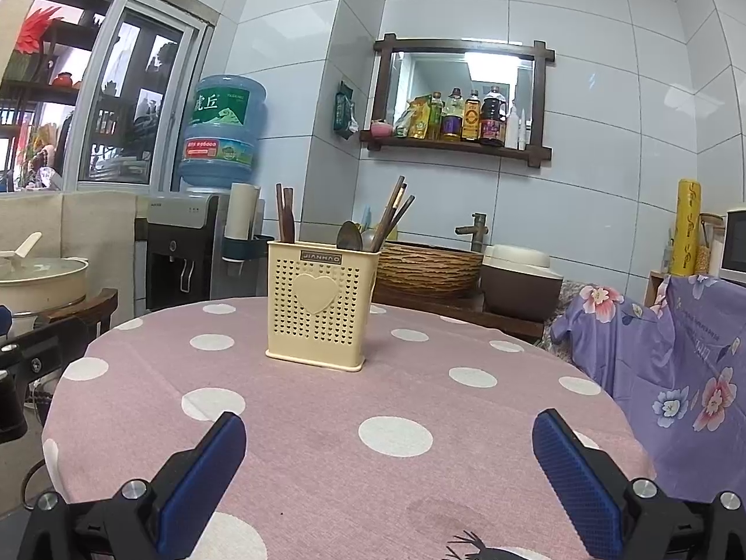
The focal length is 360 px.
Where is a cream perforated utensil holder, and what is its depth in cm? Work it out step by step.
Pixel: (321, 307)
Edges: (268, 297), (369, 312)
Size in pixels = √((369 - 268)² + (312 - 297)²) = 102 px
True size ≈ 13.2 cm
Distance = focal length × true size / size in pixels = 360 × 13.2 / 102 = 46.6 cm
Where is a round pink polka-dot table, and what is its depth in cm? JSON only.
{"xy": [343, 459], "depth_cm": 27.7}
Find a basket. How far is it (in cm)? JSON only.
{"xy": [430, 269], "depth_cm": 101.4}
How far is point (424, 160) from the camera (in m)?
1.36
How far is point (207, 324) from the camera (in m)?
0.56
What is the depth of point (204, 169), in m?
0.96
